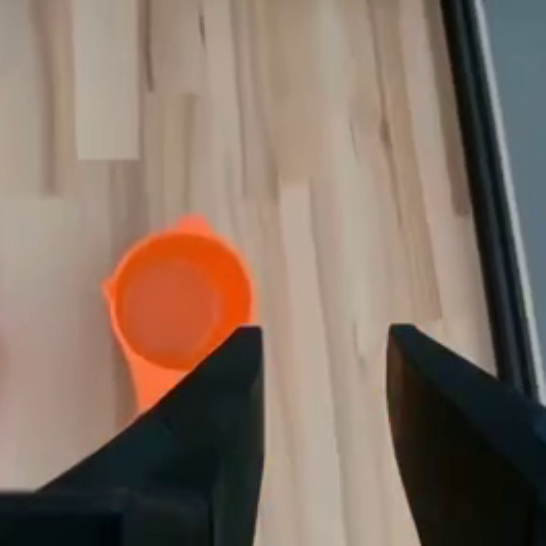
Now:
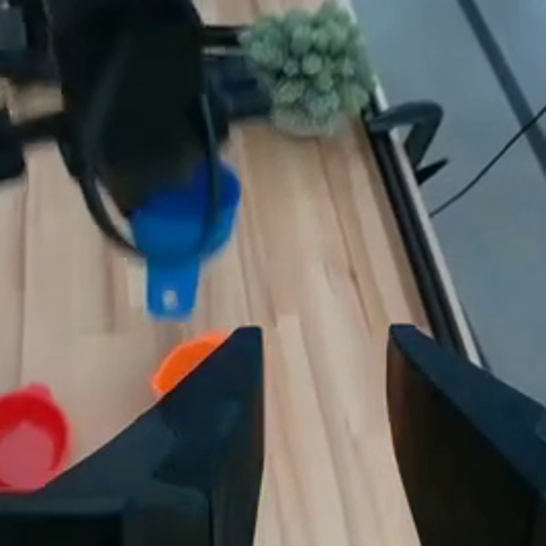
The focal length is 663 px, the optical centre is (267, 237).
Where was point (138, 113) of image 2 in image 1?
moved
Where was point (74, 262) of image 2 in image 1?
out of view
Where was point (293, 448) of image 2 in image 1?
[283, 367]
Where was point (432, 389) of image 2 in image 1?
on the gripper
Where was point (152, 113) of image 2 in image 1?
moved
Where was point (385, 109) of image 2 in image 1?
out of view
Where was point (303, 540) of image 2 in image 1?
[285, 483]
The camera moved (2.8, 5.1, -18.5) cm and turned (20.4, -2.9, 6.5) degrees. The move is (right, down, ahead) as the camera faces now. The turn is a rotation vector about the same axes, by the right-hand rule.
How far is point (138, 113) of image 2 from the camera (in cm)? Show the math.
Same point in image 1: it moved, so can't triangulate
Depth ≈ 29.0 cm
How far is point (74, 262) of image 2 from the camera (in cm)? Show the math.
Same point in image 1: out of view, so can't triangulate
Depth ≈ 63.4 cm
